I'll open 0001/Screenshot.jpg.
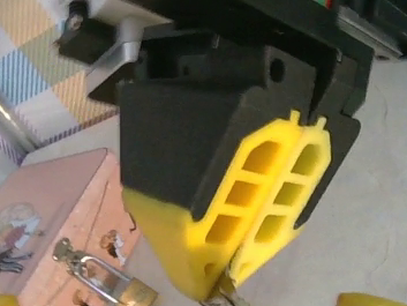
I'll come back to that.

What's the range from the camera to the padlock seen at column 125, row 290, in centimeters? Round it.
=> around 38 centimetres
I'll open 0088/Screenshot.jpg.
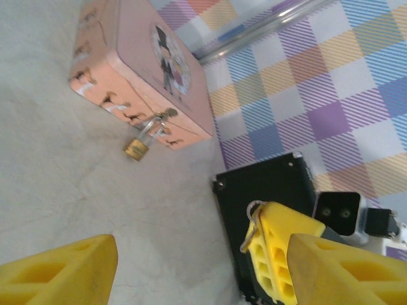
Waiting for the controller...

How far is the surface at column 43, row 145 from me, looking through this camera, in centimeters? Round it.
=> around 26 centimetres
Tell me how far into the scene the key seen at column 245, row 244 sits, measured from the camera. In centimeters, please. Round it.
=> around 18 centimetres
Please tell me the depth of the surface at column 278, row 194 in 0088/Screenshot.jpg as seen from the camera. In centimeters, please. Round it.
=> around 52 centimetres
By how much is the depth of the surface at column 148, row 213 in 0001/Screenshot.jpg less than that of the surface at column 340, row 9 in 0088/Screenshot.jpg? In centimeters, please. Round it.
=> 55 centimetres
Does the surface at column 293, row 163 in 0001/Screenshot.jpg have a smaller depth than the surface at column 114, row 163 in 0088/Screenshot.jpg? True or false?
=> true
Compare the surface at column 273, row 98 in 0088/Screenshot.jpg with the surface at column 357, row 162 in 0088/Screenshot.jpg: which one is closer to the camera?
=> the surface at column 357, row 162 in 0088/Screenshot.jpg
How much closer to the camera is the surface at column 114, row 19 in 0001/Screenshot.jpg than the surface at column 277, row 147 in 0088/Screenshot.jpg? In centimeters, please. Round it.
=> 54 centimetres
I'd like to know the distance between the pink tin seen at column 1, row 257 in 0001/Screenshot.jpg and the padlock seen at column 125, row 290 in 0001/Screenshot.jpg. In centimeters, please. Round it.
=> around 12 centimetres
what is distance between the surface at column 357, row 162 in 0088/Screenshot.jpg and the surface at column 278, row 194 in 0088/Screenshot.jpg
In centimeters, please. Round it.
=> around 27 centimetres
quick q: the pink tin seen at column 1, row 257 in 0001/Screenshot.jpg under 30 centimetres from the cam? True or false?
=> false
